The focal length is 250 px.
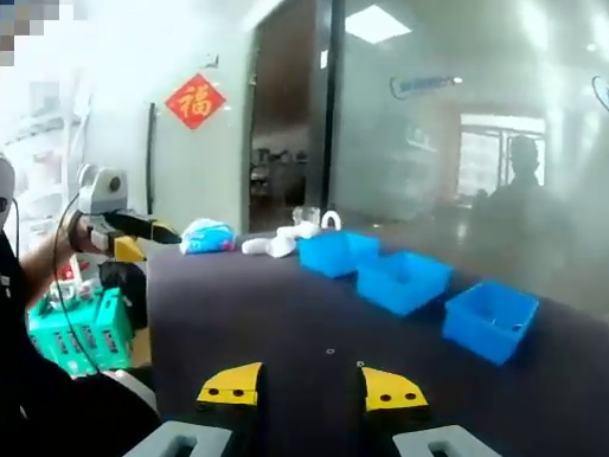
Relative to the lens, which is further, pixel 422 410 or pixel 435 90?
pixel 435 90

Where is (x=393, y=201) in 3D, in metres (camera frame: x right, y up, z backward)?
(0.291, 0.091, -0.784)

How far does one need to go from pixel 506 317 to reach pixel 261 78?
1925mm

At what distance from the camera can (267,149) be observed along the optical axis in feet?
5.337

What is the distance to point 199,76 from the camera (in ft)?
4.822

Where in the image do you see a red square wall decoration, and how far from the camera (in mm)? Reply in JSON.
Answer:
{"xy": [194, 100], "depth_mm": 1508}

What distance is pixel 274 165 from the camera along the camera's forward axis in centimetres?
159.8

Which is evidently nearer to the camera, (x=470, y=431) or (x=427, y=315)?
(x=470, y=431)

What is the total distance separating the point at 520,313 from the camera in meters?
0.286

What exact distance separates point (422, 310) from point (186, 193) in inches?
66.91

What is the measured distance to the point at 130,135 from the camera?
1.358 metres

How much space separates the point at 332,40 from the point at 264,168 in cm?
99.6

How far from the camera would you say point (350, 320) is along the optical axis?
343 millimetres

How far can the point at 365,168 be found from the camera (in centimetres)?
87.5

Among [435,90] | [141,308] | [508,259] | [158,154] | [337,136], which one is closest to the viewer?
[508,259]

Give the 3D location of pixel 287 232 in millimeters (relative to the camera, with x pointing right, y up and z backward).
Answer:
(-52, -12, -762)

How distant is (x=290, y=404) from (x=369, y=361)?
10.8 cm

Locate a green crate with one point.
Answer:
[85, 328]

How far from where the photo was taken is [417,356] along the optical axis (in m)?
0.256
